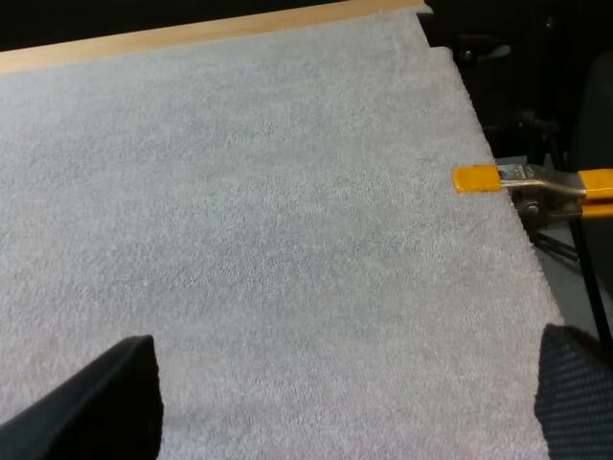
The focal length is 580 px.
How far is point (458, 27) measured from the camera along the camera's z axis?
0.633 meters

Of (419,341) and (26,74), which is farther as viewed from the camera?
(26,74)

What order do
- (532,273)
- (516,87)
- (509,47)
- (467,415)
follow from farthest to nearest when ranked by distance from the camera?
(516,87)
(509,47)
(532,273)
(467,415)

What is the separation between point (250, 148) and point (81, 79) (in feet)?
0.792

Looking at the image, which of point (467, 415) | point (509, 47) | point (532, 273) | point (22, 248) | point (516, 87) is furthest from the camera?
point (516, 87)

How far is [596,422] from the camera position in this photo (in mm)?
88

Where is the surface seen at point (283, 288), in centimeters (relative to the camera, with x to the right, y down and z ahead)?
(-2.1, 3.5, 41.3)

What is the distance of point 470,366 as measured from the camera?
358mm

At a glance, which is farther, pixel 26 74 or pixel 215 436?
pixel 26 74

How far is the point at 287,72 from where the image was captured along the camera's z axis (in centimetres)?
60.5

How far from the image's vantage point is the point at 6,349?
0.405m

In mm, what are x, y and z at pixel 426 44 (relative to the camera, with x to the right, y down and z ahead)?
(118, -203, 612)

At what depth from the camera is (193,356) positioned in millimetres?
383

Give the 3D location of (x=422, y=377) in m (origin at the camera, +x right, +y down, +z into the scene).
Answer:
(0.067, 0.084, 0.357)

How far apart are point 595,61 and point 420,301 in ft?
2.488

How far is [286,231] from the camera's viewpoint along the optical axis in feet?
1.480

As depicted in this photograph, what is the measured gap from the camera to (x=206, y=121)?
1.844 feet

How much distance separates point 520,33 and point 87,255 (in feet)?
2.714

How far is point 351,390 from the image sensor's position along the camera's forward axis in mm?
355

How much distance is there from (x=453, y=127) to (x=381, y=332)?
0.222 m

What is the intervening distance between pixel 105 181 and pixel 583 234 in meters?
0.880

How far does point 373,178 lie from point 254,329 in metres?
0.168

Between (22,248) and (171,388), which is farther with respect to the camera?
(22,248)
